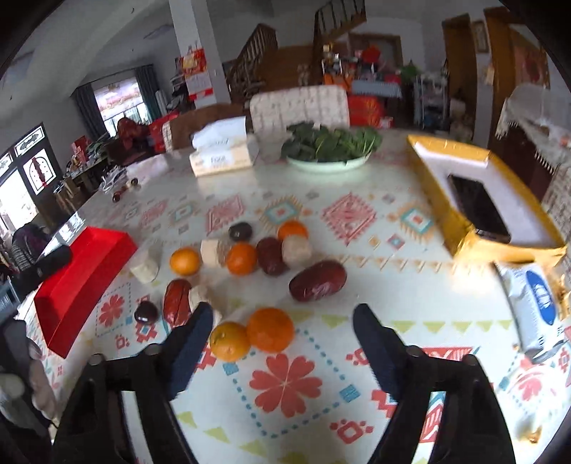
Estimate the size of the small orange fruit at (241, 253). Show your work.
True size ~ 3.3 cm
Endpoints: (241, 242), (241, 275)
Size in the image = 275 - 242 = 33 px
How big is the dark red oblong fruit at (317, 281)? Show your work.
True size ~ 5.1 cm
Endpoints: (291, 294), (345, 269)
Size in the image = sqrt((345 - 291)**2 + (294 - 269)**2) = 60 px
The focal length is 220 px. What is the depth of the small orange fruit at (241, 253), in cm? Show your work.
Distance = focal length * true size / size in the image = 220 * 3.3 / 33 = 22.0 cm
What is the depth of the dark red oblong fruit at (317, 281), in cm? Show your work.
Distance = focal length * true size / size in the image = 220 * 5.1 / 60 = 18.7 cm
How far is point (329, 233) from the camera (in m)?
0.255
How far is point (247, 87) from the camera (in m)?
3.006
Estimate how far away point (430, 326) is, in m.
0.149
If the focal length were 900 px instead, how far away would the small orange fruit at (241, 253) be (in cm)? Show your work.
Distance = focal length * true size / size in the image = 900 * 3.3 / 33 = 90.0 cm
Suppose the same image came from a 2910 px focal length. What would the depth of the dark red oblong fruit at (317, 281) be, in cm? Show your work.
Distance = focal length * true size / size in the image = 2910 * 5.1 / 60 = 247.3 cm
